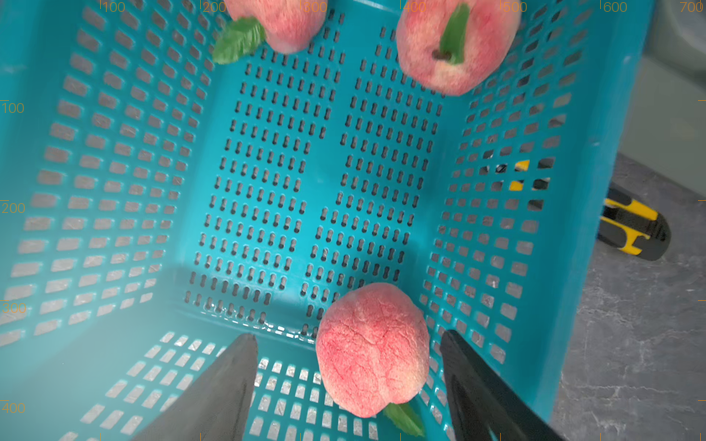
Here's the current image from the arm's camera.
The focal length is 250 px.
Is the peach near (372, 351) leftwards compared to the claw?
No

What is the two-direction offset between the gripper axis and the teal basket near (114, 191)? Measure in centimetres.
Left by 14.1 cm and up by 3.2 cm

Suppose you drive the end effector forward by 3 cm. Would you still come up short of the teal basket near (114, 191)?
Yes

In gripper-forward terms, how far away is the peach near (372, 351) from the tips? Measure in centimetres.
Around 3.2 cm

